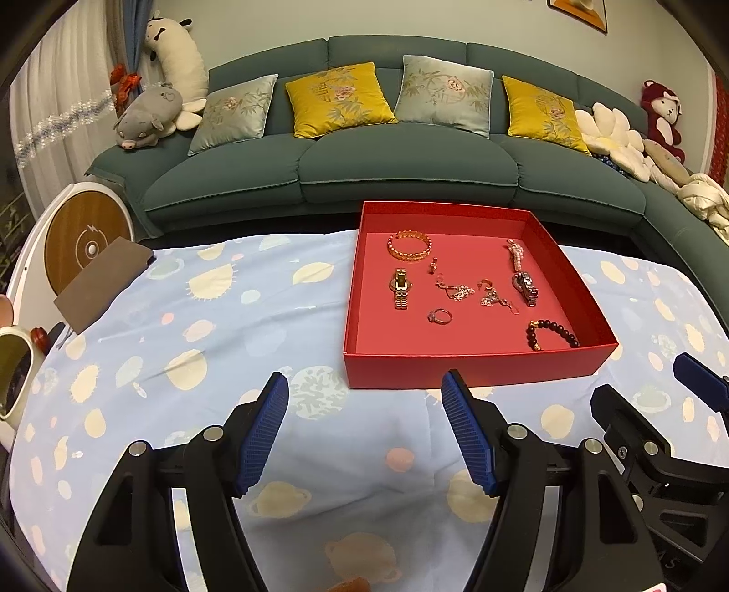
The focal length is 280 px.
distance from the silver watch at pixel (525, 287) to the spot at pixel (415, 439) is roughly 20 centimetres
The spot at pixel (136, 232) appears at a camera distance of 89 centimetres.
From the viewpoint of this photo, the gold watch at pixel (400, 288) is 29 centimetres away.
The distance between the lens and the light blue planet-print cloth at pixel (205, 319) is 28 centimetres.
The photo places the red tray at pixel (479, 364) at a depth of 19 centimetres.
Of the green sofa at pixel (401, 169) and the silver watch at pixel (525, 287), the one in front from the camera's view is the silver watch.
